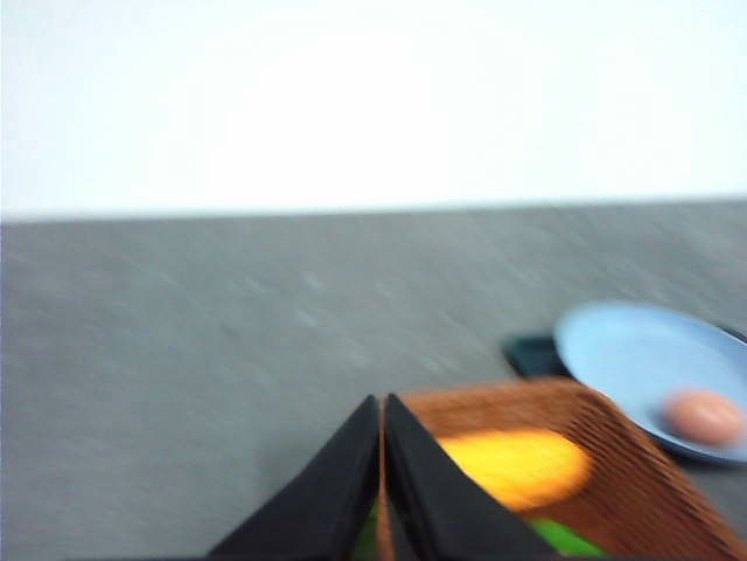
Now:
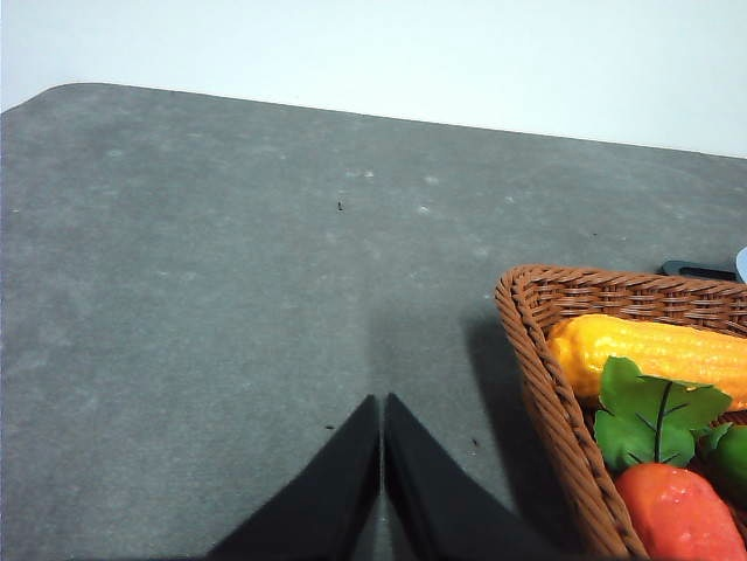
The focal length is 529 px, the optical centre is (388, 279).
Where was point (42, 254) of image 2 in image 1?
out of view
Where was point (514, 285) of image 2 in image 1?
hidden
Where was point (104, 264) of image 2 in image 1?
[17, 448]
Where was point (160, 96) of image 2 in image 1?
[50, 228]
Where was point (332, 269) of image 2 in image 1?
[226, 406]
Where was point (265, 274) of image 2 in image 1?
[166, 425]
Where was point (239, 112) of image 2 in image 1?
[130, 234]
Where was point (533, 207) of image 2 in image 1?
[405, 296]
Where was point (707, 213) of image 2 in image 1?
[551, 273]
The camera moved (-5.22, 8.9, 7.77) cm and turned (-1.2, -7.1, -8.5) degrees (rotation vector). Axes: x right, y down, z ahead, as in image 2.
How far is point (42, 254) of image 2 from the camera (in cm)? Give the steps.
In image 1: out of view, so can't triangulate
Depth by eye ≈ 35.5 cm
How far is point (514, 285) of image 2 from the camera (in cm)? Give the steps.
In image 1: hidden, so can't triangulate
Depth by eye ≈ 28.0 cm
